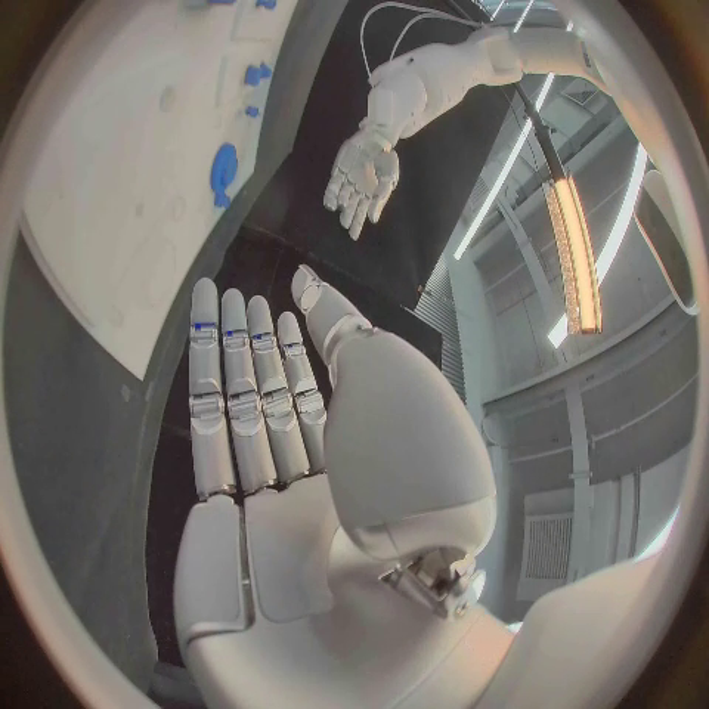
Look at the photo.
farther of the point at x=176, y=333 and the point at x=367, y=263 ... point at x=367, y=263
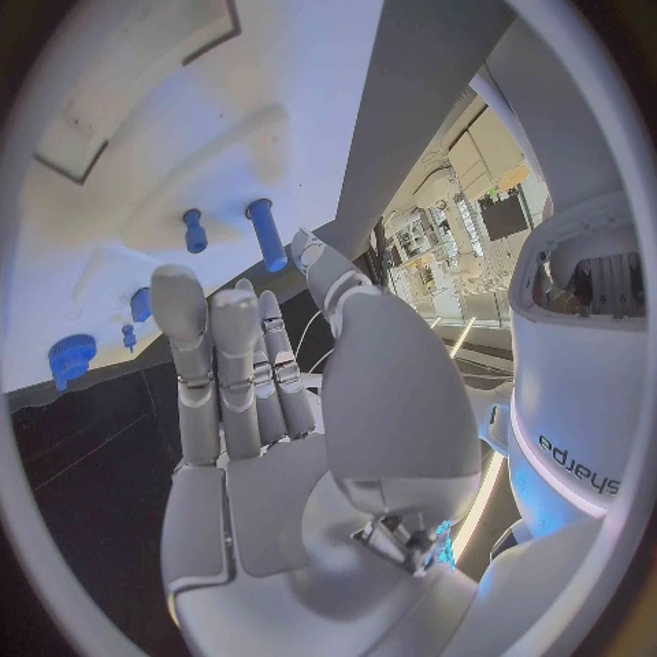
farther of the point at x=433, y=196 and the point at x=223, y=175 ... point at x=433, y=196
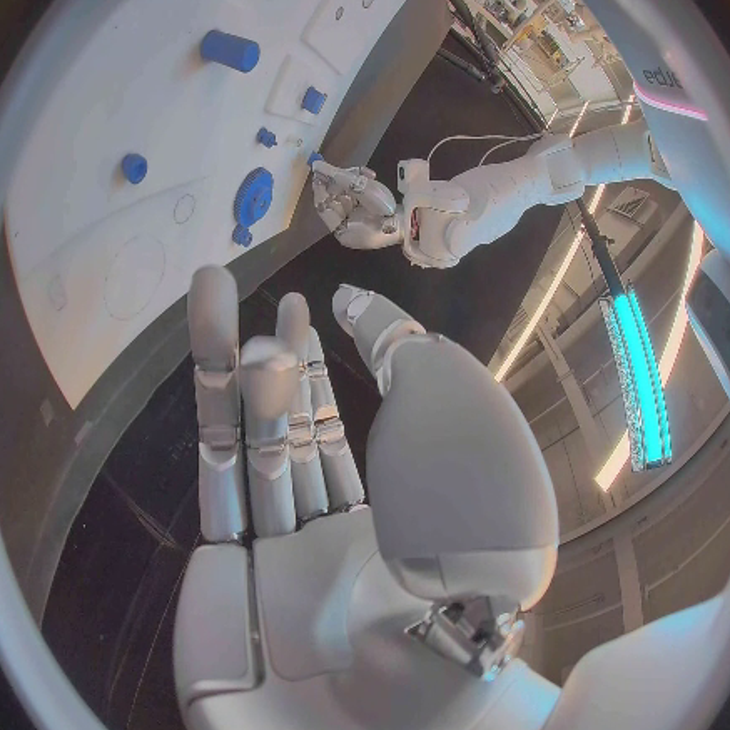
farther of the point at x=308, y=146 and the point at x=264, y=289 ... point at x=264, y=289
